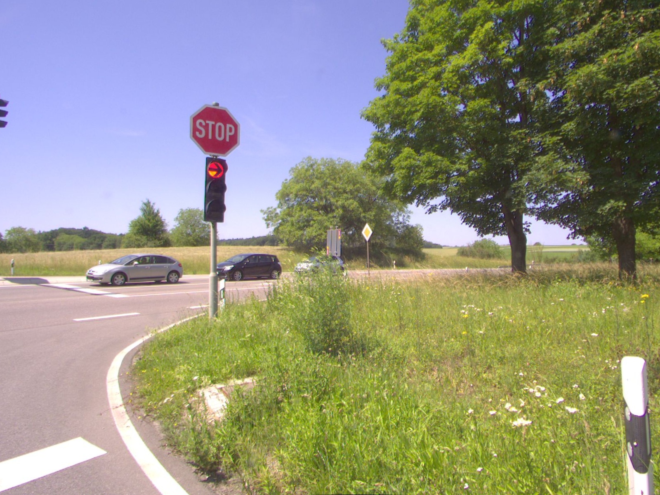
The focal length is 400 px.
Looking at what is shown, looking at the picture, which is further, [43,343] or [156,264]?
[156,264]

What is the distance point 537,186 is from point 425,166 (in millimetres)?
3353

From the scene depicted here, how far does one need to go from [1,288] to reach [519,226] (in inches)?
800

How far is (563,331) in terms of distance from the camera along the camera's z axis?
18.3ft

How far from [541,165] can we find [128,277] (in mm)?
18076

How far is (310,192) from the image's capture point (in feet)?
174

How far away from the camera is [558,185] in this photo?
34.9 ft

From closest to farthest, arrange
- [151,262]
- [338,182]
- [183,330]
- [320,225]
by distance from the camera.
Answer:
[183,330] → [151,262] → [320,225] → [338,182]

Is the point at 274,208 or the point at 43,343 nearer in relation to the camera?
the point at 43,343

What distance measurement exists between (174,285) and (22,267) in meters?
17.9

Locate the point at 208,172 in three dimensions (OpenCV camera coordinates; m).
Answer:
(-2.19, -1.30, 7.52)

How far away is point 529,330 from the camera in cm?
585

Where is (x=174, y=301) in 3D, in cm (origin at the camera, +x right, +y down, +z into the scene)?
(-516, 175, 1389)

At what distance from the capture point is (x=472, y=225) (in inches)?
667

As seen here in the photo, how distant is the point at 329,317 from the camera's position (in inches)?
214

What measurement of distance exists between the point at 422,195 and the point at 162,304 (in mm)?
10668

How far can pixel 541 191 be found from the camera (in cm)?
1168

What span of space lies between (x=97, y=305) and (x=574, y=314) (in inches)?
502

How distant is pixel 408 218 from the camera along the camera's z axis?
58924mm

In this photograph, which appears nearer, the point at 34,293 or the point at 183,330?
the point at 183,330

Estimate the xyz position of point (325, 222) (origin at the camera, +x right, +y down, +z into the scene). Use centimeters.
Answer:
(-44, -286, 4768)

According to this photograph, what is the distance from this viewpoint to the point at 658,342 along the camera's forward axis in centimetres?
549

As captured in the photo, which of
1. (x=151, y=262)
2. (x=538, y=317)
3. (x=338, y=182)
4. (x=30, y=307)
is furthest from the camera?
(x=338, y=182)
